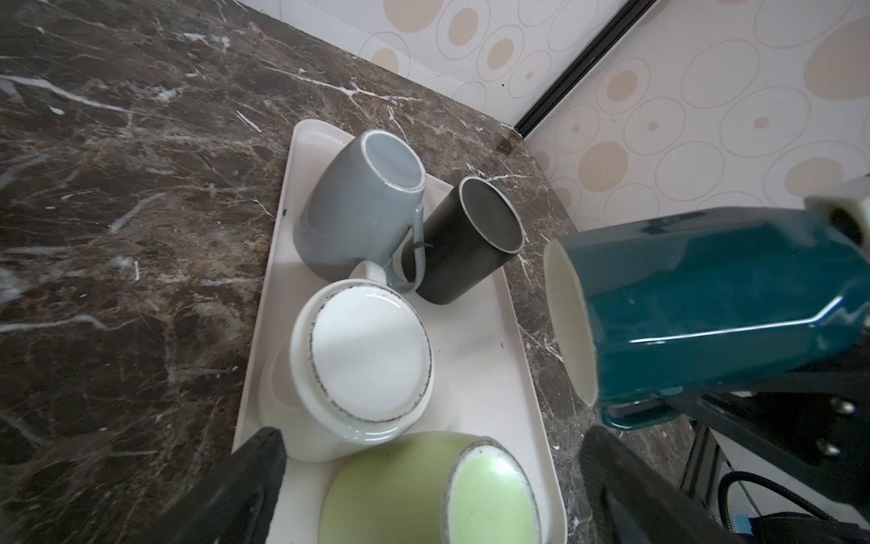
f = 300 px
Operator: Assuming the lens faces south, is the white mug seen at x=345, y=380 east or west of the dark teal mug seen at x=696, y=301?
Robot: east
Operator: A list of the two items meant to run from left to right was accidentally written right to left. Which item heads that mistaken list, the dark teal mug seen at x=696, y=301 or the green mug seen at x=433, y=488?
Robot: the dark teal mug
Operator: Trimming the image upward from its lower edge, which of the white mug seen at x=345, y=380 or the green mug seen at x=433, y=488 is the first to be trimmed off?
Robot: the green mug
